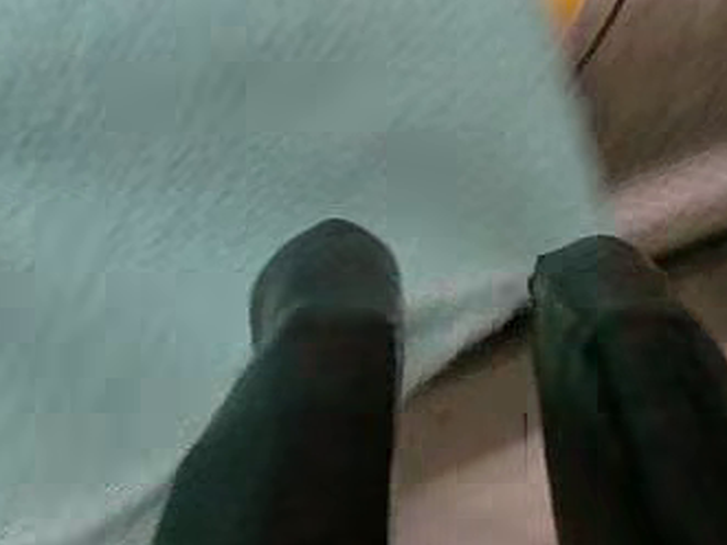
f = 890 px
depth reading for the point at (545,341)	0.089m.
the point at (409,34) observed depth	0.117m.
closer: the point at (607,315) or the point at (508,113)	The point at (607,315).
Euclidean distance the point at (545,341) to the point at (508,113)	0.044m.
